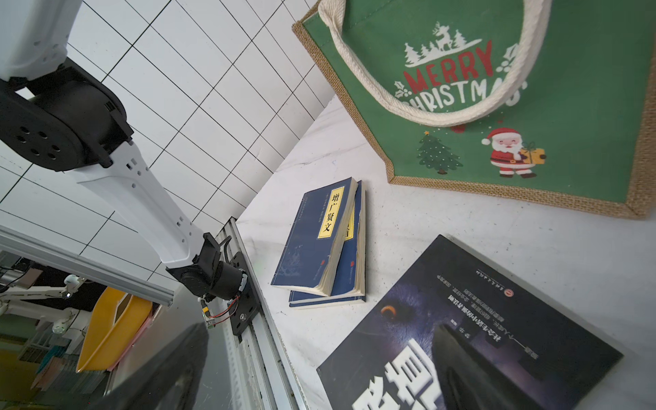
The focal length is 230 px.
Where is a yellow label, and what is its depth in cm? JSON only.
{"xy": [336, 194], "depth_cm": 40.2}
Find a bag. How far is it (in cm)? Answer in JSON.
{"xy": [561, 115], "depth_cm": 17.1}
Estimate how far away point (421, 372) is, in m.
0.213
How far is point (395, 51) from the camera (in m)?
0.210
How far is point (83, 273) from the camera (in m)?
0.586
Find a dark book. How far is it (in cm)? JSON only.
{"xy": [459, 342], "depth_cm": 8.0}
